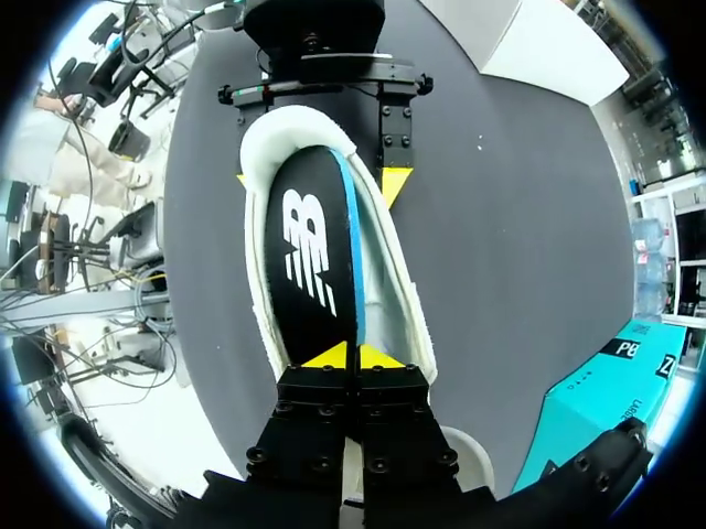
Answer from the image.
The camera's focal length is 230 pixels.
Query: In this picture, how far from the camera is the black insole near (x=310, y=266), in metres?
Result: 0.109
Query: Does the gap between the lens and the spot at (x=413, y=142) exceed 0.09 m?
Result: yes
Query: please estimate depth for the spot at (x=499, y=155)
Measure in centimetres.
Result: 18.9
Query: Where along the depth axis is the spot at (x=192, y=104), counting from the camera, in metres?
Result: 0.203
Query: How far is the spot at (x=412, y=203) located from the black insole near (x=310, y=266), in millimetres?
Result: 118
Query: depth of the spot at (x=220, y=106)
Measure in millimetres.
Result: 200
